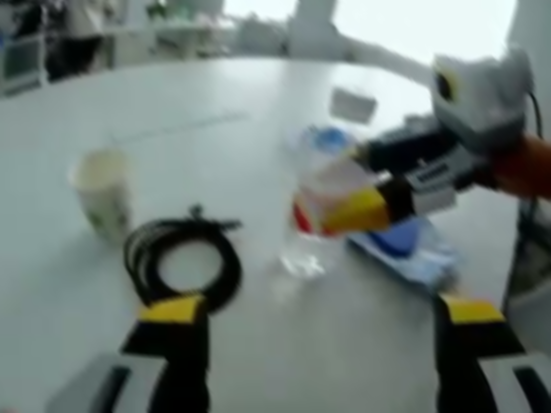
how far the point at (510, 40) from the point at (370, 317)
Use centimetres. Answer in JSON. {"value_cm": 235}
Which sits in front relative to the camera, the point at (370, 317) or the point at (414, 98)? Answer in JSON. {"value": "point at (370, 317)"}
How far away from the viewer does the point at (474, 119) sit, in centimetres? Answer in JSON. {"value_cm": 14}
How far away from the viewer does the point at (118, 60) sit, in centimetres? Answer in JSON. {"value_cm": 225}
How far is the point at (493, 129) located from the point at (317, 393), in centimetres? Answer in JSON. {"value_cm": 23}
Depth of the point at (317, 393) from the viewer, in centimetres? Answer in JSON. {"value_cm": 17}
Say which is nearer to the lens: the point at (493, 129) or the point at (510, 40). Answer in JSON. {"value": "point at (493, 129)"}
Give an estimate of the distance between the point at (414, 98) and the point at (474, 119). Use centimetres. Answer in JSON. {"value_cm": 117}
